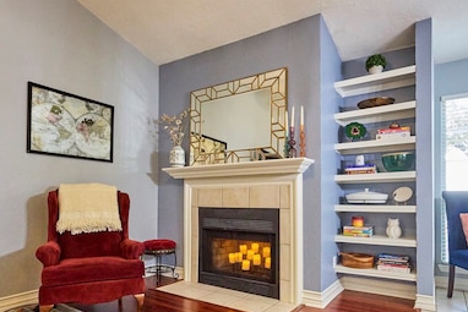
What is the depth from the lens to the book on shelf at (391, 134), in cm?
288.9
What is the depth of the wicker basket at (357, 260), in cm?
304.5
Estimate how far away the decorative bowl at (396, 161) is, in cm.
295.5
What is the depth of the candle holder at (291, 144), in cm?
282.2
